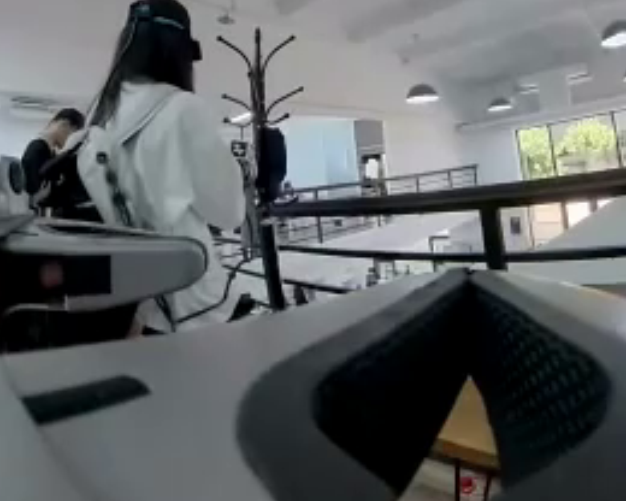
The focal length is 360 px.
pixel (251, 193) z-depth:
165 centimetres.
measured depth of pixel (196, 249):
21 centimetres.
camera-nearest of pixel (278, 179) and pixel (196, 140):
Pixel (196, 140).
